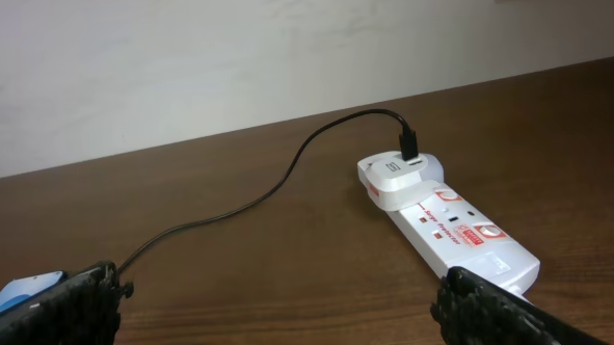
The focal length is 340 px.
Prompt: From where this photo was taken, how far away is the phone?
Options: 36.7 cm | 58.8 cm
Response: 36.7 cm

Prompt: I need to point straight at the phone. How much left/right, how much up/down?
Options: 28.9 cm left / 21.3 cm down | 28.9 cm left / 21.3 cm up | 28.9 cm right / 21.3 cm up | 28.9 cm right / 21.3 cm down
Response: 28.9 cm left / 21.3 cm down

